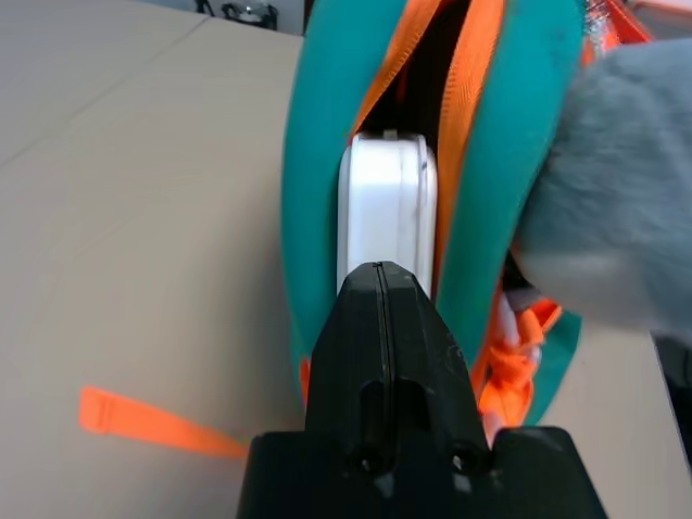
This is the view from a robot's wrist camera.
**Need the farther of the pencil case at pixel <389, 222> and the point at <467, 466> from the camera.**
Farther: the pencil case at pixel <389, 222>

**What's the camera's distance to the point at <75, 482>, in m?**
About 0.24 m from the camera.

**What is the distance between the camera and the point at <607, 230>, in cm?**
Estimated at 11 cm.

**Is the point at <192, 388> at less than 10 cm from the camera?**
no

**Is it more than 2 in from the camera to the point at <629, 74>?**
yes

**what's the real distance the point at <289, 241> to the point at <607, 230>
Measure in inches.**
Estimated: 4 in.

